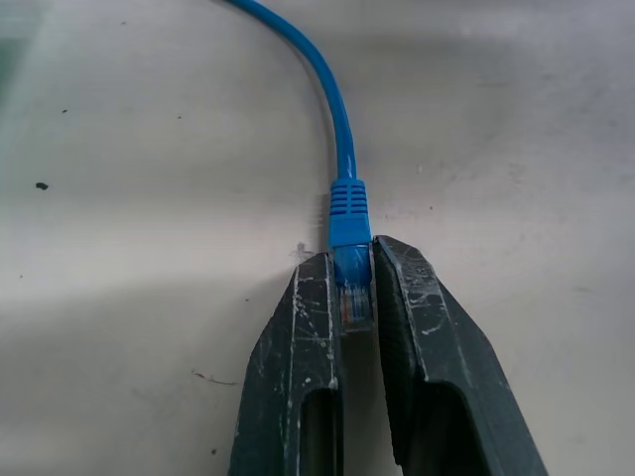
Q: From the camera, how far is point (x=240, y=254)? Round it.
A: 11 centimeters
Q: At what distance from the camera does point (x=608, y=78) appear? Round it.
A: 14 centimeters
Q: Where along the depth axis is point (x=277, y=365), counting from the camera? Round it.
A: 6 centimeters
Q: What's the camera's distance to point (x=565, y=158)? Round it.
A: 12 centimeters
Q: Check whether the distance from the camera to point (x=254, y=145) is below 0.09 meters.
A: no
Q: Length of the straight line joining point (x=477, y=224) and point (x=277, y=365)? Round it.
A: 8 centimeters
